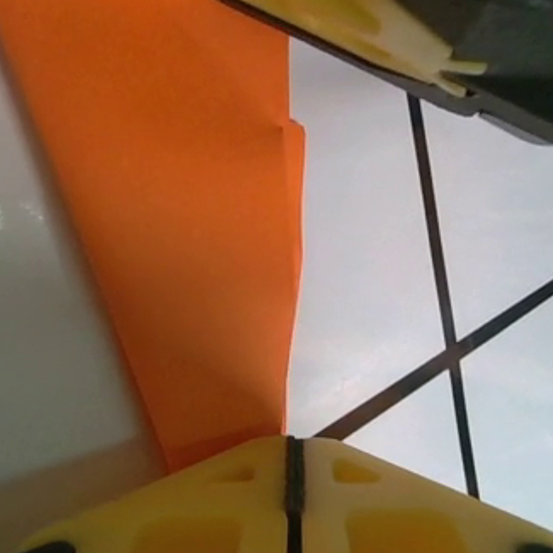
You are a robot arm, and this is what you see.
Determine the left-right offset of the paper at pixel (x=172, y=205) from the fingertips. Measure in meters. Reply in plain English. Estimate: 0.017m to the left.
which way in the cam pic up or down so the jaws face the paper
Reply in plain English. Move up in the image.
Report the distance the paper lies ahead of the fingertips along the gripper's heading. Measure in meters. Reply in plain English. The paper: 0.013m.
